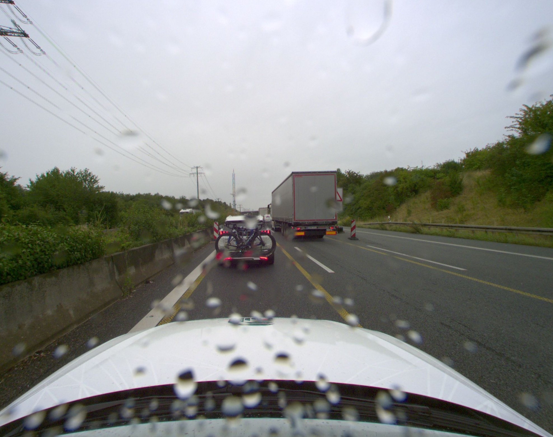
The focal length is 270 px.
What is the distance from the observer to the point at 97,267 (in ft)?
14.7

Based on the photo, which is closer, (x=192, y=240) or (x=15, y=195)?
(x=192, y=240)

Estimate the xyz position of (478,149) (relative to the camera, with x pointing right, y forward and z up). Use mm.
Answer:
(24311, 36280, 8416)

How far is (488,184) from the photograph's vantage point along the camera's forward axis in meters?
26.1

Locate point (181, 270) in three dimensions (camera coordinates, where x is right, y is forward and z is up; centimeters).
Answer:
(-274, 751, -146)

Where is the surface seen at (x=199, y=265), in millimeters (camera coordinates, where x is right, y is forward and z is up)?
(-2495, 8437, -1466)

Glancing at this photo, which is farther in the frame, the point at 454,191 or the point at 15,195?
the point at 15,195

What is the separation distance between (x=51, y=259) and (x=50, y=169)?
47.2 metres

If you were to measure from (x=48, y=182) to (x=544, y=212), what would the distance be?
5357cm

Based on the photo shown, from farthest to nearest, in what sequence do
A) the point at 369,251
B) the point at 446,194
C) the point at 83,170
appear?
the point at 83,170, the point at 446,194, the point at 369,251

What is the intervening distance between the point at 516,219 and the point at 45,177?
53373mm

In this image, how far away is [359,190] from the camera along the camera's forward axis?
47.8 m

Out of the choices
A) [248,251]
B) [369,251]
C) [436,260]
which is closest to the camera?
[248,251]

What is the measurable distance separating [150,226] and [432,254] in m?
9.83

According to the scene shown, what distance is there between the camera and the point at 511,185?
23.8 metres

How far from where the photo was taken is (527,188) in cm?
2086

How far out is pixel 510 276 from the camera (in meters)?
7.07

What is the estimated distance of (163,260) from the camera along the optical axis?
780cm

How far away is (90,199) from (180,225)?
32.1 meters

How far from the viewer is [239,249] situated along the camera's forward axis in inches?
285

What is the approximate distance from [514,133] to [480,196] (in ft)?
28.1

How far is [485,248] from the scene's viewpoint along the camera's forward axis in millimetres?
12183

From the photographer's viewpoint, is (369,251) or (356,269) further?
(369,251)
